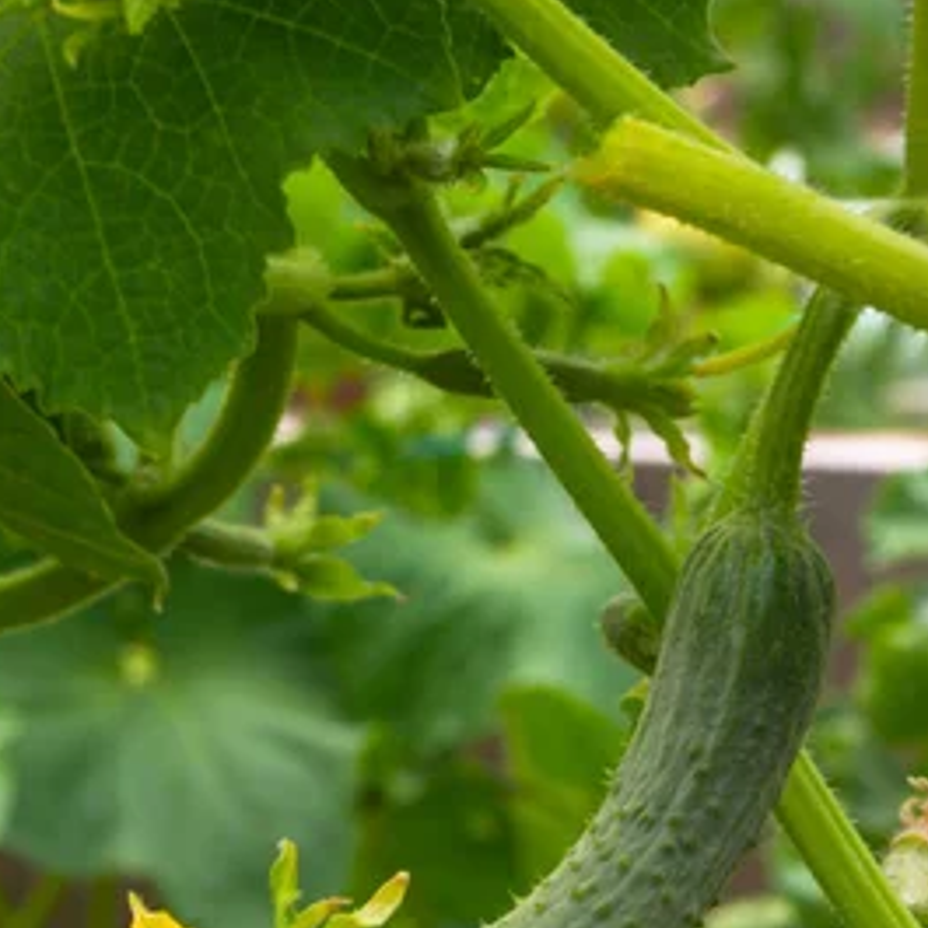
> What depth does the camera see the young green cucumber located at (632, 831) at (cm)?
It's 63.6 cm away.
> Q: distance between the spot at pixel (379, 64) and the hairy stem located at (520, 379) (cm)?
Close to 5.2 cm.
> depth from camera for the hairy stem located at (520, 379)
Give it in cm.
Its depth is about 70.6 cm.
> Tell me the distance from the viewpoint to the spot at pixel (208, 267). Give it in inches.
The camera is 28.0 in from the spot at pixel (208, 267).
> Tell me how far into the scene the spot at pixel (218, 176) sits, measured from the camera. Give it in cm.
Looks like 70.8 cm.
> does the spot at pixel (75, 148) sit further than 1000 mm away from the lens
No
